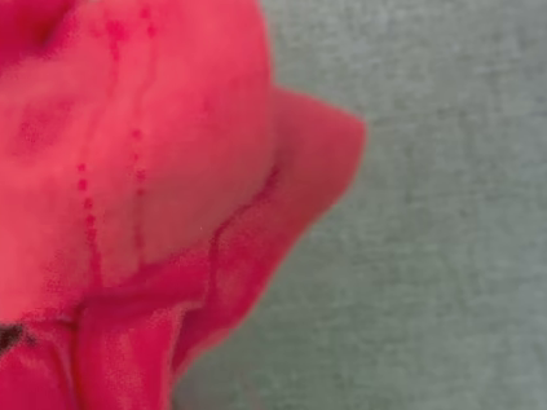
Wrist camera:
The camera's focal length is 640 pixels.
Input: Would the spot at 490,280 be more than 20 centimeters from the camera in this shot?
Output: no
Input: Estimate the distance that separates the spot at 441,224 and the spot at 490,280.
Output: 1.3 centimeters
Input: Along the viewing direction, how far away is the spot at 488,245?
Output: 13.3 centimeters
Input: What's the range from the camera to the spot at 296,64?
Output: 13.1 centimeters
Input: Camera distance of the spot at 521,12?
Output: 13.7 centimeters
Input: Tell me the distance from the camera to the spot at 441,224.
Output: 13.2 centimeters
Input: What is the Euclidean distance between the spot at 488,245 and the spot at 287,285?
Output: 3.6 centimeters
